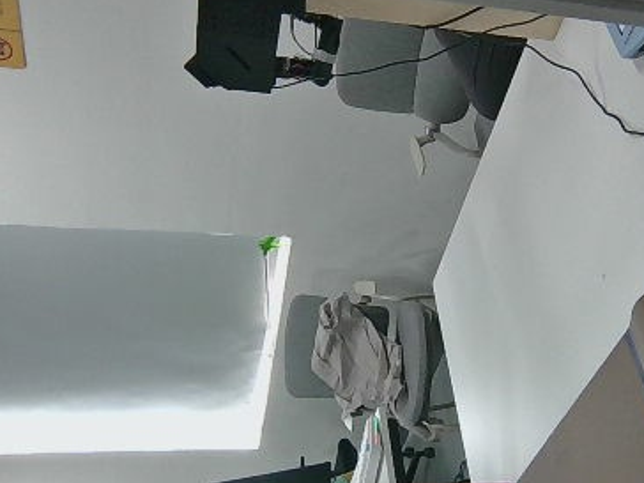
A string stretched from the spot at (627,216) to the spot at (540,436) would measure 41 centimeters.
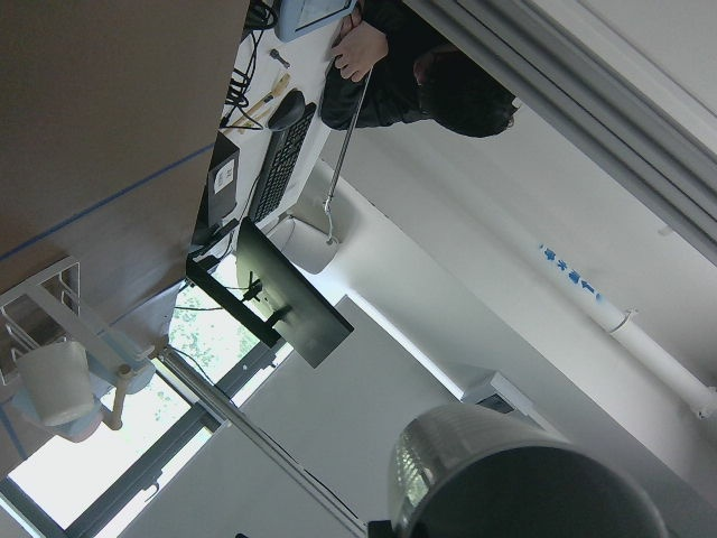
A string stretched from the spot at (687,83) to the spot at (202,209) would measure 200 centimeters.
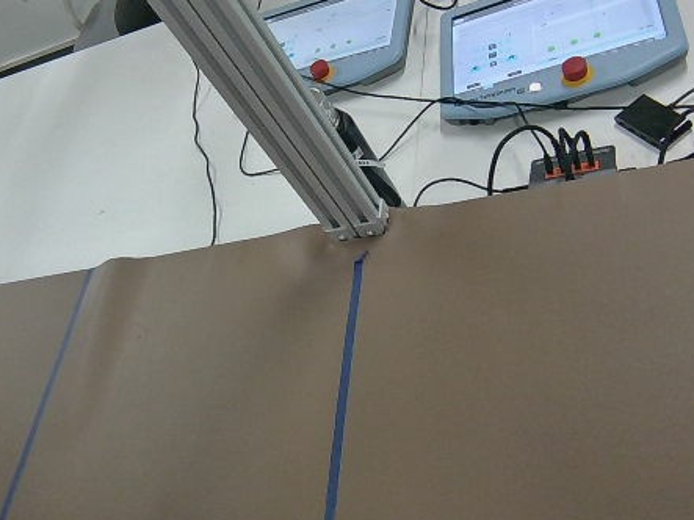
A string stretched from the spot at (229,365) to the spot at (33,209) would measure 72 centimeters.
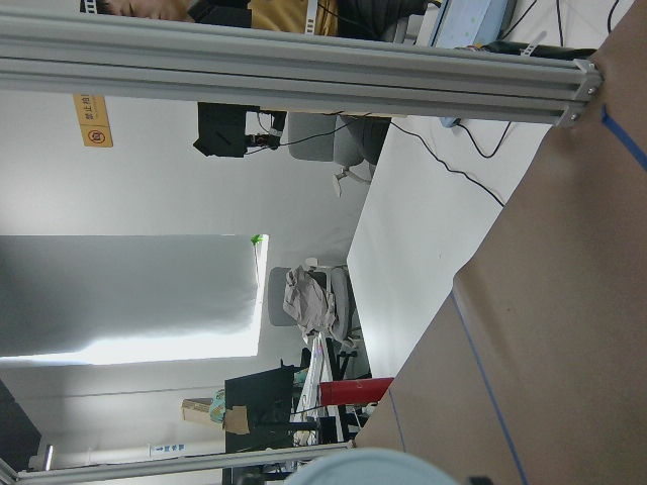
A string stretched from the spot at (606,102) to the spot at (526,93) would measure 9 centimeters.
